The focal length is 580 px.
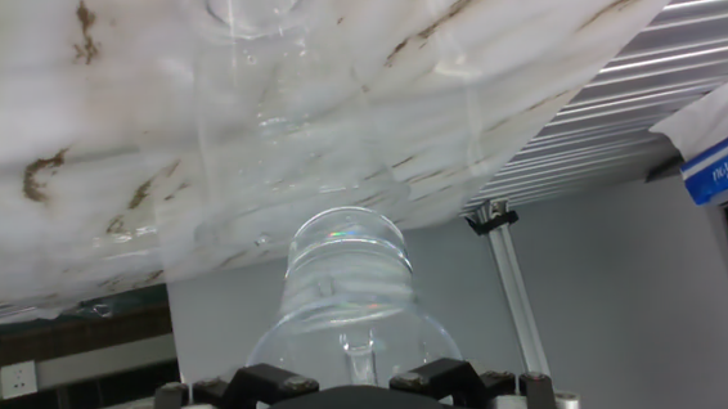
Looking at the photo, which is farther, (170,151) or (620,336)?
(620,336)

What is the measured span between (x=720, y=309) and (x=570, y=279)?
258mm

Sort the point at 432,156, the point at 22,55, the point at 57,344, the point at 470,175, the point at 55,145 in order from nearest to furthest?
the point at 22,55, the point at 55,145, the point at 432,156, the point at 470,175, the point at 57,344

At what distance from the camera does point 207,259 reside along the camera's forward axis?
0.755m

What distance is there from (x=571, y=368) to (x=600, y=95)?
1.969 feet

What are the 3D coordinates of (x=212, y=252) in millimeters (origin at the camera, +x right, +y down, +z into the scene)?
(-188, 60, 724)

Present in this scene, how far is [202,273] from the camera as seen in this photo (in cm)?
85.1

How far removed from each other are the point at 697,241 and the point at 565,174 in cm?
37.8

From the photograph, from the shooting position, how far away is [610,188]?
3.144ft

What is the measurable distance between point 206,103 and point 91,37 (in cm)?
8.2

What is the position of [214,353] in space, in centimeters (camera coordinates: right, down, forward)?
(-23.1, 22.9, 89.8)

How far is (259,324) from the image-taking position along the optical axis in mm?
910

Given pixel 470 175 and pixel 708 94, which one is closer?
pixel 708 94

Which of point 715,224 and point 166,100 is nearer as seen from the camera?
point 166,100

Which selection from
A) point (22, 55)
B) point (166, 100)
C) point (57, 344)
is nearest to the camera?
point (22, 55)

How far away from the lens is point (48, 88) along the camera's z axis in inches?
10.07

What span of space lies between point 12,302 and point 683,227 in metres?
1.007

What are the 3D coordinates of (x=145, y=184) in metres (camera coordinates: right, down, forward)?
(-0.152, -0.014, 0.407)

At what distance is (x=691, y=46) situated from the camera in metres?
0.397

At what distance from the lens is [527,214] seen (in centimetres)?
94.9

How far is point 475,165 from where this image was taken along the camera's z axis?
0.577 metres

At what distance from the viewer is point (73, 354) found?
179.0 centimetres

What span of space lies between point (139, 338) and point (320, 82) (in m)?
1.725
